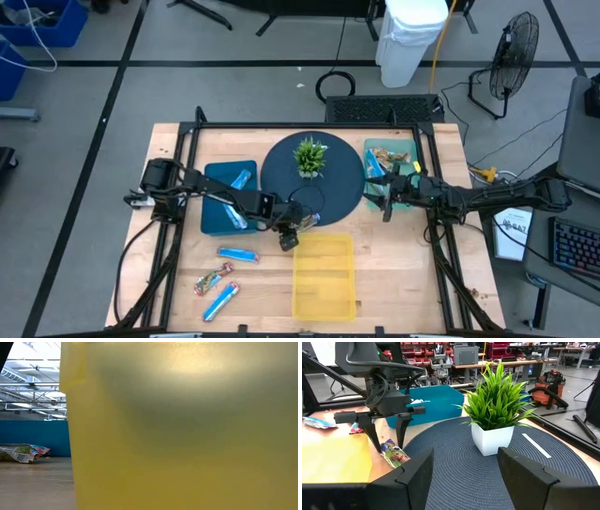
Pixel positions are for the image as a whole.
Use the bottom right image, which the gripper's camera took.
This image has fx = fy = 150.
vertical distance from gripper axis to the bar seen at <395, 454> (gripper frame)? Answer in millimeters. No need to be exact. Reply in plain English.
A correction of 104 mm down.
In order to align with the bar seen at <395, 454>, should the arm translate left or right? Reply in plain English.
Confirmed: left.
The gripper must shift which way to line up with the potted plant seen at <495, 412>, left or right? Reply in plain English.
It's right for the potted plant seen at <495, 412>.
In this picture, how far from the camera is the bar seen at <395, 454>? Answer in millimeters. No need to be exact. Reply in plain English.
About 307 mm.
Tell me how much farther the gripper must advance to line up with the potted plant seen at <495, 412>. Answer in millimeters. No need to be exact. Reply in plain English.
154 mm from the fingertips.
